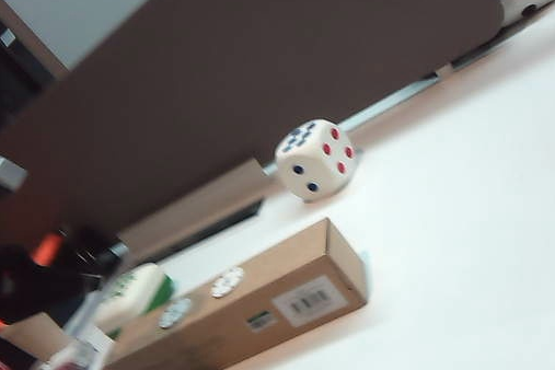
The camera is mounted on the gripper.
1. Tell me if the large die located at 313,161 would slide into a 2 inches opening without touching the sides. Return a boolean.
False
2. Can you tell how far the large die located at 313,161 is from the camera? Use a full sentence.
In camera coordinates, the large die located at 313,161 has a depth of 0.644 meters.
